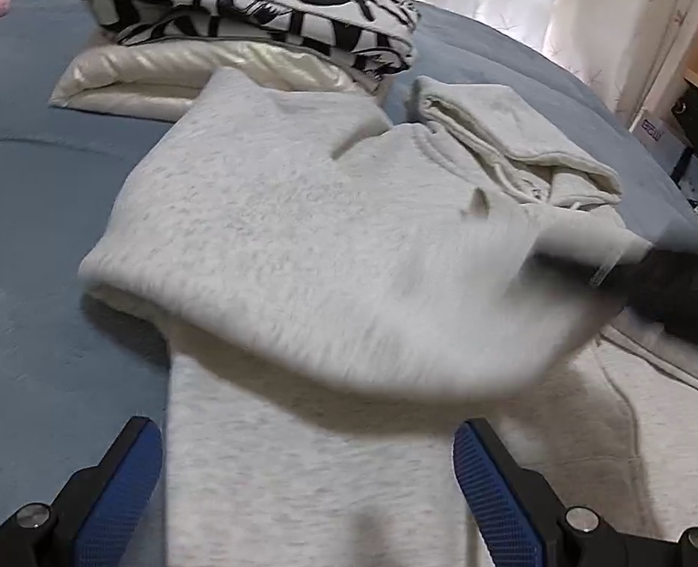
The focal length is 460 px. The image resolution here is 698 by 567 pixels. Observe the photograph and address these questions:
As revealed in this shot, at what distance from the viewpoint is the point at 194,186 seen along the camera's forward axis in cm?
21.5

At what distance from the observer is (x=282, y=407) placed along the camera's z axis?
188mm

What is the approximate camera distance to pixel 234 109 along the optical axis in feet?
0.908

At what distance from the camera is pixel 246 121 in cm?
27.3

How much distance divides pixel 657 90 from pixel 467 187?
1320 millimetres

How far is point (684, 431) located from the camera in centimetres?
27.8

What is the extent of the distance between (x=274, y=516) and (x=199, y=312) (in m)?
0.085

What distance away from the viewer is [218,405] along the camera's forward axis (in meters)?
0.176

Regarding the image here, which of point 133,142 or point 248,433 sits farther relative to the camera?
point 133,142

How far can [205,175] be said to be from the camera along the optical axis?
0.733 ft

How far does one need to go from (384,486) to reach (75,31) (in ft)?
1.939

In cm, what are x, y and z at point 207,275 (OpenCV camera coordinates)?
(-5.9, -0.4, 18.4)

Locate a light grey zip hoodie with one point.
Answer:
[321, 215]

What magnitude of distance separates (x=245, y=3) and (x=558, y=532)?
0.379 metres

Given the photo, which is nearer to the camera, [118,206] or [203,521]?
[203,521]

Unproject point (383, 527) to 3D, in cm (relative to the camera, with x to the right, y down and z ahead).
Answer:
(1.5, 9.4, 15.9)

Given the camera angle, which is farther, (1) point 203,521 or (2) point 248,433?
(2) point 248,433

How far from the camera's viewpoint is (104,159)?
0.293 m
